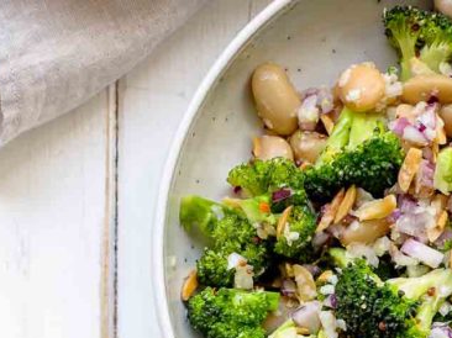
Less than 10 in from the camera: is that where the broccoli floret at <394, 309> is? No
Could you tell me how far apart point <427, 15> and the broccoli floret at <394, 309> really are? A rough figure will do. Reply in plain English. Somewhere around 4 in.
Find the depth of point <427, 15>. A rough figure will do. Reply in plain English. It's 24 in away.
